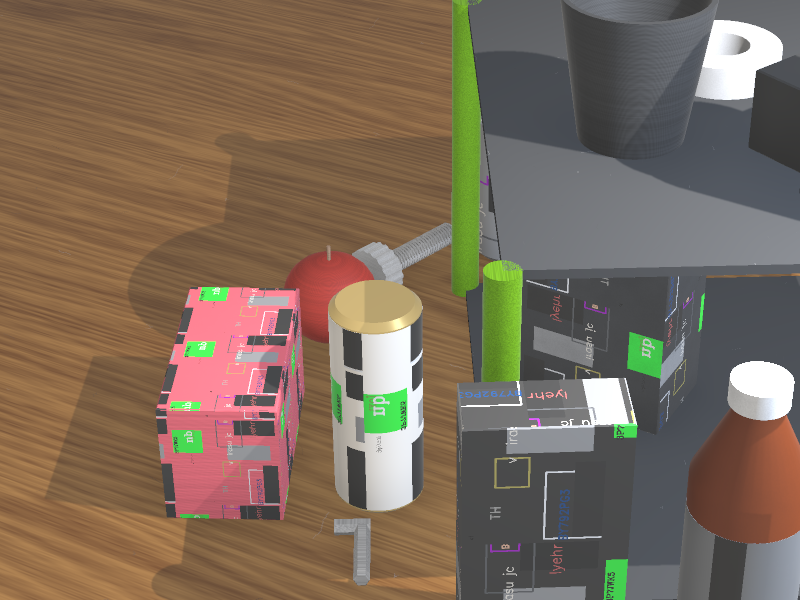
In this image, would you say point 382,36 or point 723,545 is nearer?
point 723,545

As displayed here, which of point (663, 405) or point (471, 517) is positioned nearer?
point (471, 517)

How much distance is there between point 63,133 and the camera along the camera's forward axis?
4.864 ft

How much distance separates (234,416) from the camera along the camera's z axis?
3.342 feet

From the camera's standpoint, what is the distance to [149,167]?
4.694 ft

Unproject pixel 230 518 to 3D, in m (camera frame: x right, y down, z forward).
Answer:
(-0.100, 0.128, 1.059)

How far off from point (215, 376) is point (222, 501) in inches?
2.90

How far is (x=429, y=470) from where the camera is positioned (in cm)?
109.7

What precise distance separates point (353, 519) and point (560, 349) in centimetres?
17.6

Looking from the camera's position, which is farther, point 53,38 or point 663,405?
point 53,38

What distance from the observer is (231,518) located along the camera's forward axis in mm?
1059

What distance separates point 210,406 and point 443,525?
15.4 cm

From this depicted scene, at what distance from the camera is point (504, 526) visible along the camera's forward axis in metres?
0.864

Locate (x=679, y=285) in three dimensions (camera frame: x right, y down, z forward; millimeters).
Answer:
(167, -9, 1074)

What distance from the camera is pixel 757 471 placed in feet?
2.795

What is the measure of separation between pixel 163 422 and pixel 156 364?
178mm

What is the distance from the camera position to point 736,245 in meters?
0.890
